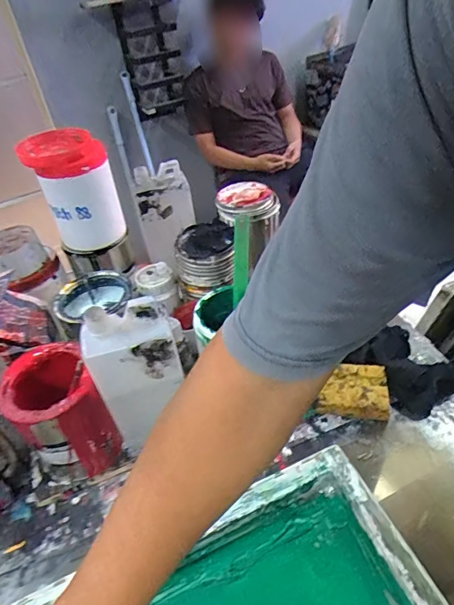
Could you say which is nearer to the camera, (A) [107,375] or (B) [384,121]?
(B) [384,121]

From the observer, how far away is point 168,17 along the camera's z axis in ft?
5.424

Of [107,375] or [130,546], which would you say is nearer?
[130,546]

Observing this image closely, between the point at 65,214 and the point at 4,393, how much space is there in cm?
26.7

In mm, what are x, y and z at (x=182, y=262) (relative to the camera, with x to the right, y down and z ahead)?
(-70, -64, 657)

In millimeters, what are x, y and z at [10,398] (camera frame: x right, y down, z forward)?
(-243, 108, 461)

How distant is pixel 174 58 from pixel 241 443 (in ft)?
5.951

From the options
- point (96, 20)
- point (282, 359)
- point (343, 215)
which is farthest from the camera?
point (96, 20)

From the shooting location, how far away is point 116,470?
53.6cm

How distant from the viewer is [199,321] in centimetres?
51.4

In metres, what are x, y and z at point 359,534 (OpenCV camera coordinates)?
(0.144, 0.252, 0.448)

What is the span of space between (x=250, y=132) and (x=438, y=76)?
173.2 centimetres

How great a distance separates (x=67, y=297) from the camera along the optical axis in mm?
590

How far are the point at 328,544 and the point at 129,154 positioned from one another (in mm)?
1876

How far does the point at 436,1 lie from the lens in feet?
0.560

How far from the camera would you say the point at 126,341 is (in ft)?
1.409

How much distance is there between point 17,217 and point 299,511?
202.1cm

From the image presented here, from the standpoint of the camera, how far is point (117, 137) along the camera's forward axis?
1.781m

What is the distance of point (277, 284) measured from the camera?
26.6 centimetres

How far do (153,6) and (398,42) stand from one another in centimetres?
181.0

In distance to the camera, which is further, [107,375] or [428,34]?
[107,375]

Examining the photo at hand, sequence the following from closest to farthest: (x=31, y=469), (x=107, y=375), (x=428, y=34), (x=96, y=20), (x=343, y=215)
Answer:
(x=428, y=34) → (x=343, y=215) → (x=107, y=375) → (x=31, y=469) → (x=96, y=20)

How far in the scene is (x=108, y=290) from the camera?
2.038 feet
